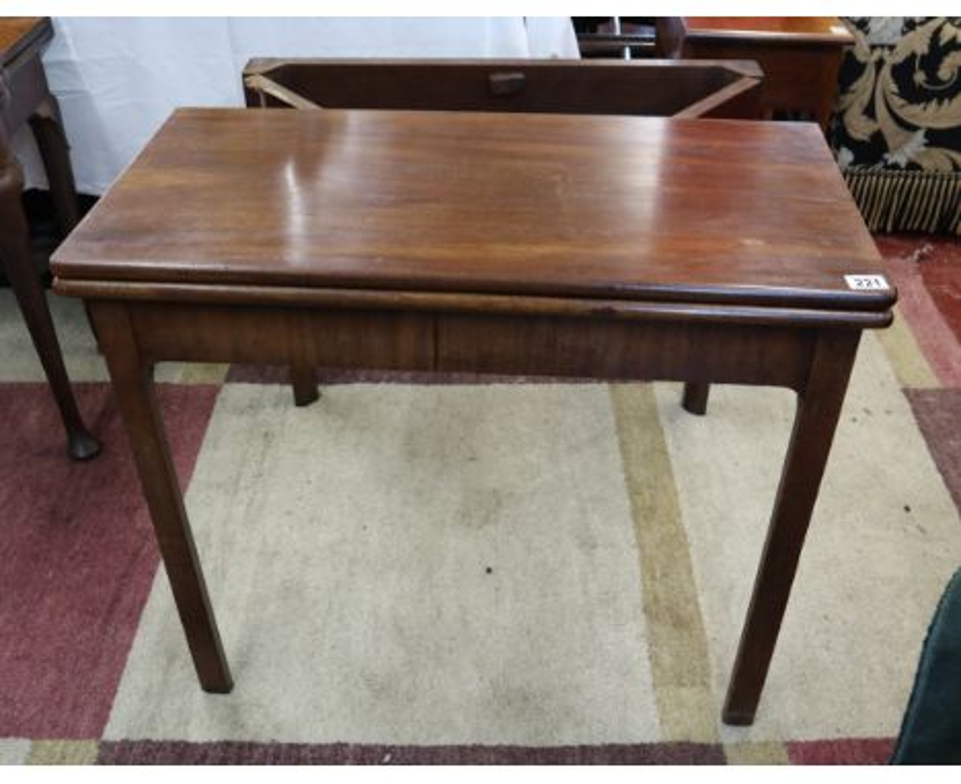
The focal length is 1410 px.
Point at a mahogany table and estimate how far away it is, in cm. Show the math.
Pixel: (485, 276)
Opposite edges: (54, 263), (892, 294)
Apparent size = √((892 - 54)² + (294 - 263)²) = 839 px
True size ≈ 93.7 cm
Distance = focal length · true size / apparent size = 1410 · 93.7 / 839 = 157.5 cm
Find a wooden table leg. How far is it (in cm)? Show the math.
Pixel: (789, 520)
Opposite edges: (736, 721), (838, 335)
Apparent size = √((838 - 736)² + (721 - 335)²) = 399 px
True size ≈ 47.4 cm
Distance = focal length · true size / apparent size = 1410 · 47.4 / 399 = 167.5 cm
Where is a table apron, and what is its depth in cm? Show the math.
Pixel: (473, 345)
Opposite edges: (91, 308), (812, 351)
Apparent size = √((812 - 91)² + (351 - 308)²) = 722 px
True size ≈ 80.0 cm
Distance = focal length · true size / apparent size = 1410 · 80.0 / 722 = 156.2 cm
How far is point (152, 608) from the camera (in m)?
2.123
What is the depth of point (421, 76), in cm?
221.5
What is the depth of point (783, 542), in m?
1.709
